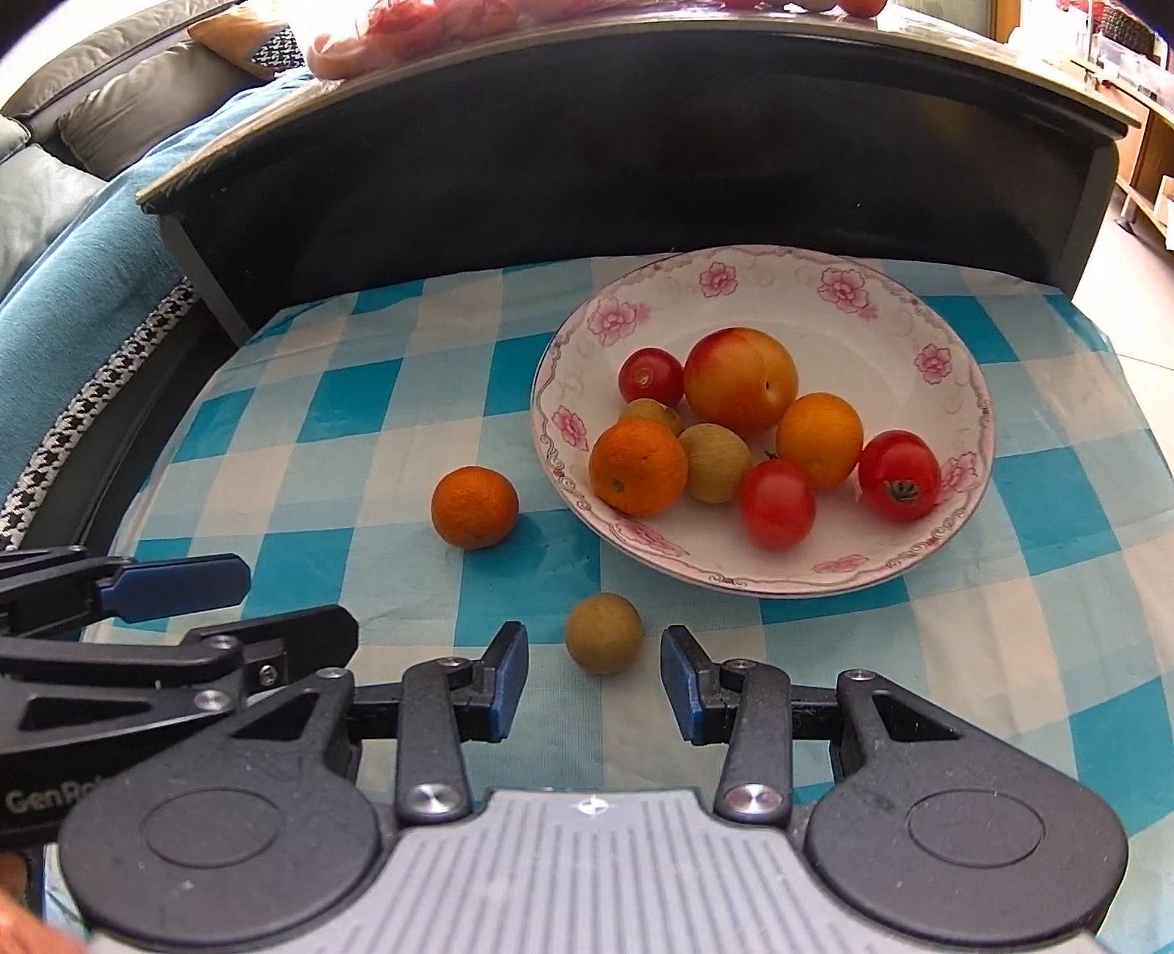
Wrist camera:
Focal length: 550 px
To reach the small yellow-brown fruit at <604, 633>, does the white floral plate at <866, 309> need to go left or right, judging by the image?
Left
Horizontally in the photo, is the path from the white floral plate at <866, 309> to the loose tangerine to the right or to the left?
Left
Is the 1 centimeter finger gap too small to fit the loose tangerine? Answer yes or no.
Yes
